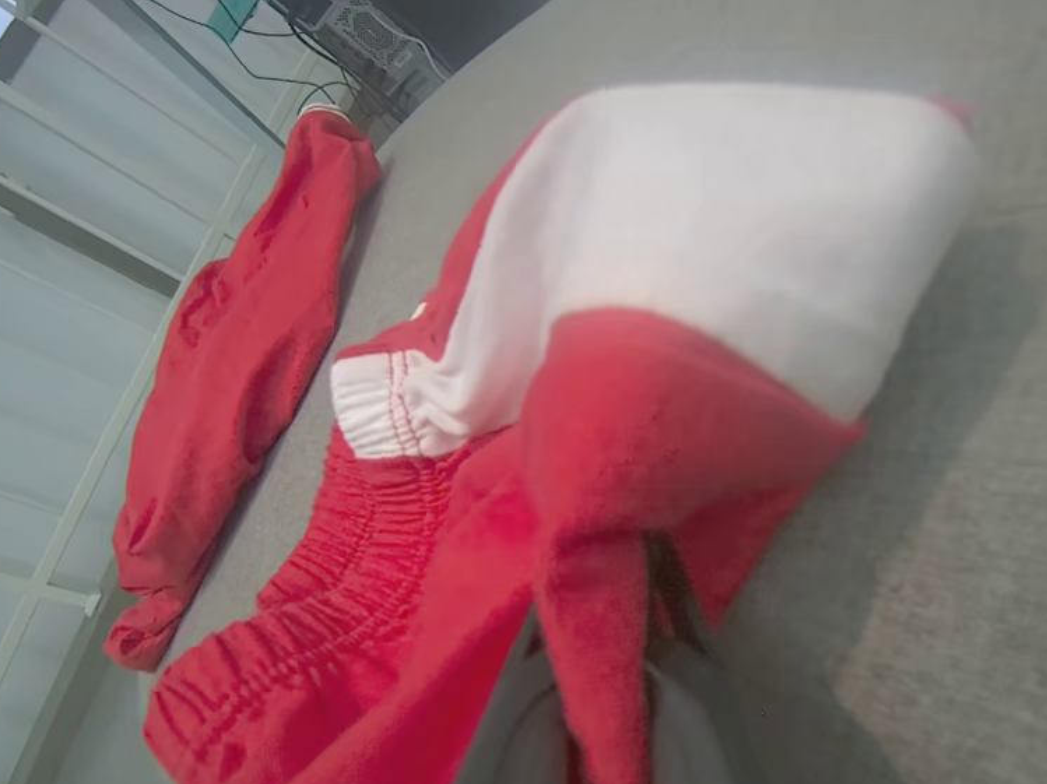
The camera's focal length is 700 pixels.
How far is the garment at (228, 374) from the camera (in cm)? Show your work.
Actual size ≈ 28.2 cm
Opposite edges: (124, 588), (350, 123)
Size in the image = √((350 - 124)² + (588 - 123)²) = 517 px
Distance from the camera = focal length · actual size / size in the image = 700 · 28.2 / 517 = 38.2 cm
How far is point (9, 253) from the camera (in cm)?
145.7
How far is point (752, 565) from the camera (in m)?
0.11
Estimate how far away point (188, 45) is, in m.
1.12
